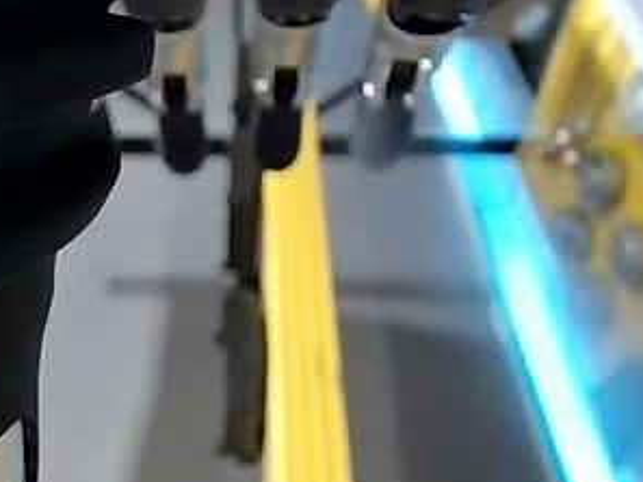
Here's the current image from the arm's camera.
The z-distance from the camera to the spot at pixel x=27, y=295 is 6 centimetres.
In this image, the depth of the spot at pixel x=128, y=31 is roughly 6 centimetres.
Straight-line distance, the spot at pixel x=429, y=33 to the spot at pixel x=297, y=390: 45 centimetres.
